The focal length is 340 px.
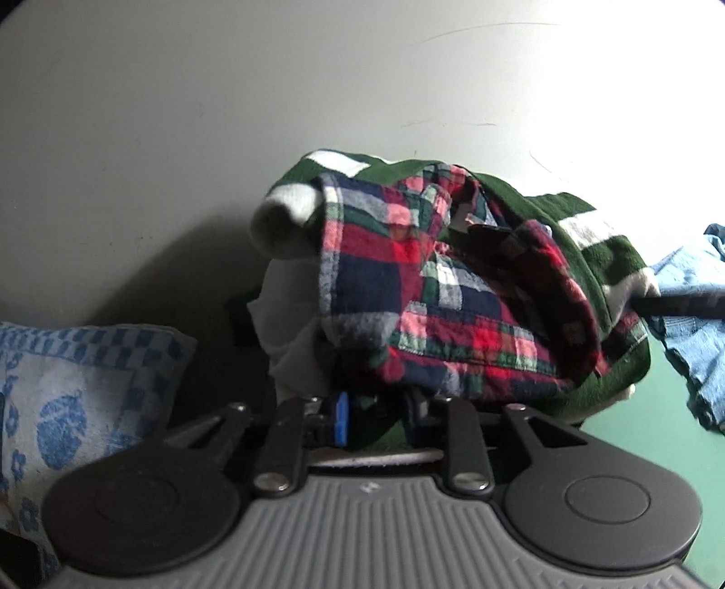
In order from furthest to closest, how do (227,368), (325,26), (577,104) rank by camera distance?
1. (227,368)
2. (577,104)
3. (325,26)

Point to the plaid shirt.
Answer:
(435,308)

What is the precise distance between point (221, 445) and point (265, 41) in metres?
0.28

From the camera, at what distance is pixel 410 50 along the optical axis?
0.725ft

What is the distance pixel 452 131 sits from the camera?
0.27m

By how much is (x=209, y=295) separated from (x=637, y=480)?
393 mm

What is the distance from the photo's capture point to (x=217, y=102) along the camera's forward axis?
22.7 cm

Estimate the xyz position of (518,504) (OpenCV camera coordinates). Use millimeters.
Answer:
(28, 39, 53)

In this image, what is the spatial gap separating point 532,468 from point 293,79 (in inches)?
11.51

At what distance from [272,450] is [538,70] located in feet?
1.15

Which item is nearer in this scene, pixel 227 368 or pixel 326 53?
pixel 326 53

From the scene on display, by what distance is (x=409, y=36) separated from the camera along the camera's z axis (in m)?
0.21

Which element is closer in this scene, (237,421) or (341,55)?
(237,421)

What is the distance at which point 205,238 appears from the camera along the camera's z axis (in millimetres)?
309

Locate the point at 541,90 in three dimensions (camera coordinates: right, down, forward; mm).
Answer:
(161, -206, 247)

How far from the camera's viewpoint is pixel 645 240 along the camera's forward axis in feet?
1.22

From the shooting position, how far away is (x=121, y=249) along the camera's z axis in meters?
0.29

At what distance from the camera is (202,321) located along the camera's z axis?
37.5 centimetres
